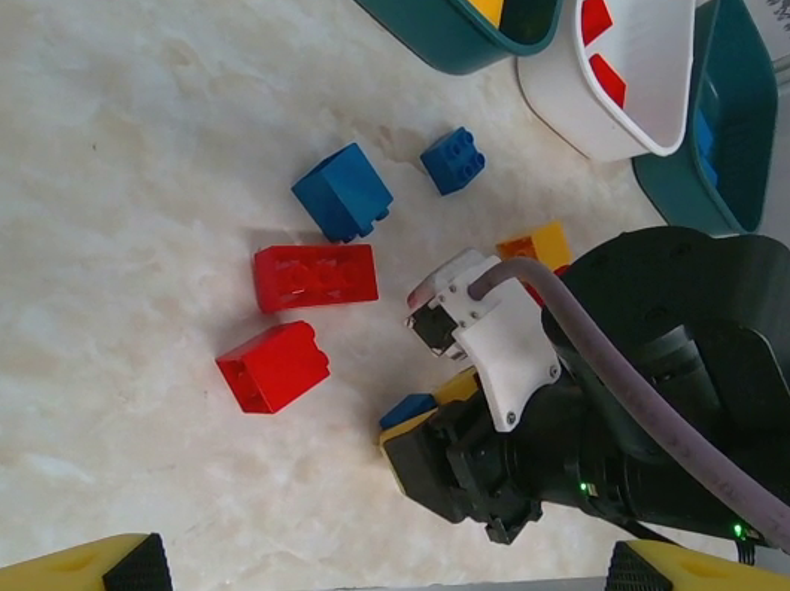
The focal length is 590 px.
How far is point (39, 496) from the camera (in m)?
0.241
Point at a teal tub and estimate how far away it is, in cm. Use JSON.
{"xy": [431, 20], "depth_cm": 35.5}
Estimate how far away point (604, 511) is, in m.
0.248
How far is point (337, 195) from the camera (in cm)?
30.8
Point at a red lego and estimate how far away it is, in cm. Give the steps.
Location: (279, 365)
Edges: (234, 392), (316, 346)
Size in pixels = √((316 - 234)² + (392 - 346)²) = 94 px
True size ≈ 4.6 cm
Depth = focal length · true size / size in pixels = 590 · 4.6 / 94 = 28.9 cm
